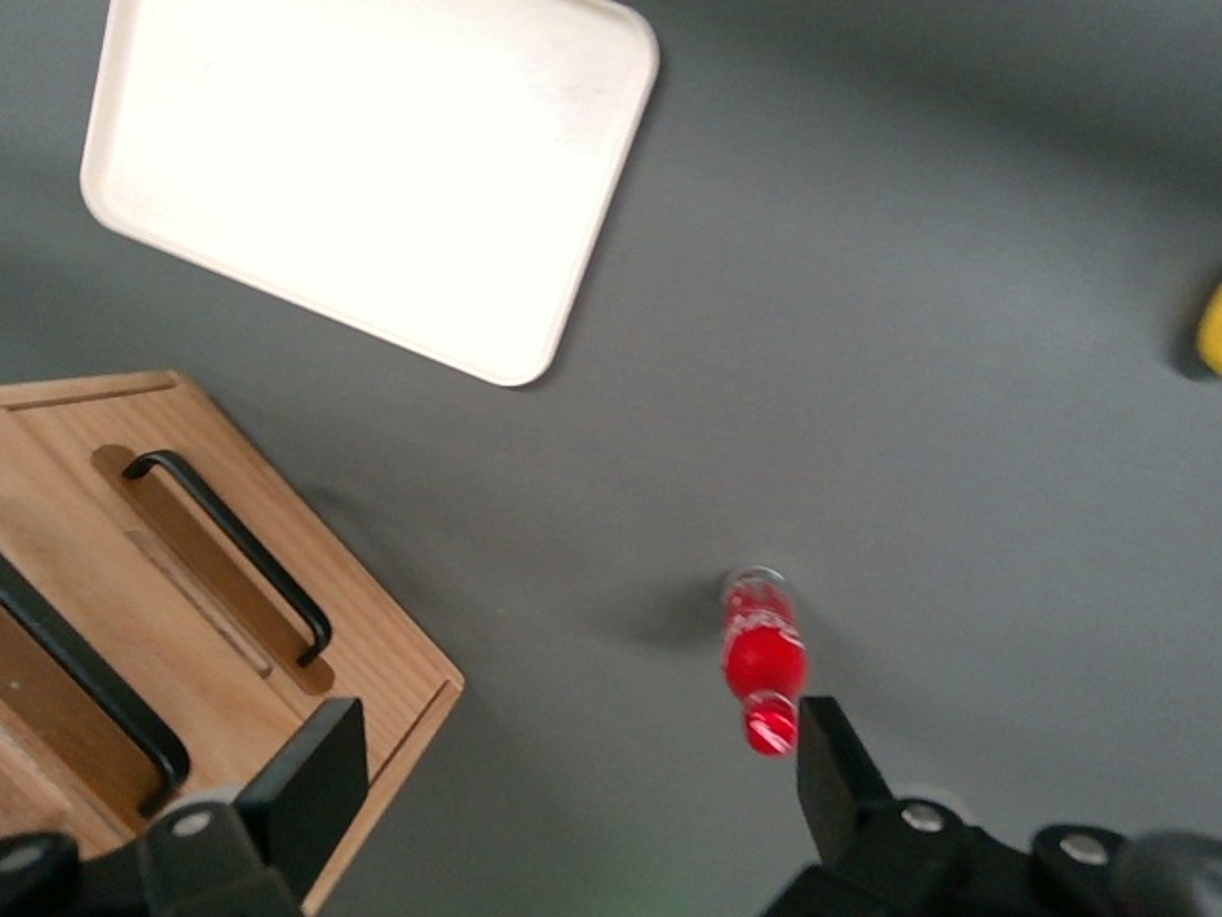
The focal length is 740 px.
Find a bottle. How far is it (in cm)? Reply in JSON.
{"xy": [760, 661], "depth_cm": 43.9}
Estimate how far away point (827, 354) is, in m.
0.529
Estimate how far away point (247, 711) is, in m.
0.419
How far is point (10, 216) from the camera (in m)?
0.570
